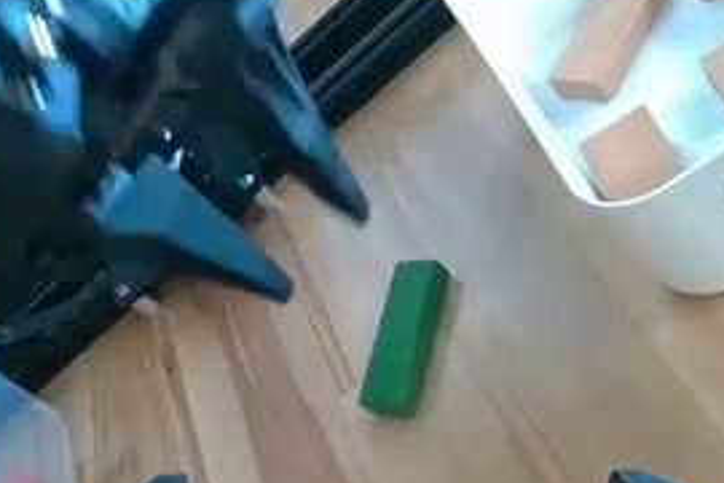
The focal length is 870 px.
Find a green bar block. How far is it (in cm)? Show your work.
Location: (400, 358)
Edges: (385, 415), (427, 262)
Span in the image = √((427 − 385)² + (415 − 262)²) = 159 px
True span ≈ 7.7 cm
Distance from the camera = focal length × true span ÷ span in the image = 870 × 7.7 ÷ 159 = 42.1 cm
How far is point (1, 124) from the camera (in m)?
0.224
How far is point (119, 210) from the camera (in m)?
0.303
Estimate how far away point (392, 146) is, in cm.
49.3
